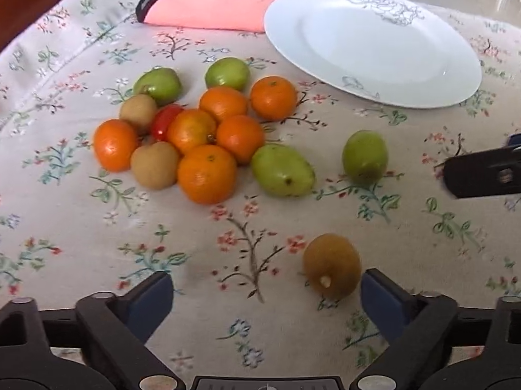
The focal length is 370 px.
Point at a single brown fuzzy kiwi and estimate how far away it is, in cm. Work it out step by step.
Location: (331, 265)
Edge pixels: (311, 287), (353, 245)
Apparent size = sqrt((353 - 311)^2 + (287 - 245)^2) = 59 px
Actual size ≈ 2.8 cm
Depth = focal length * actual size / apparent size = 370 * 2.8 / 59 = 17.6 cm
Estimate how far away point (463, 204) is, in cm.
21.5
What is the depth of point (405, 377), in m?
0.062
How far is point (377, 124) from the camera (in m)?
0.254
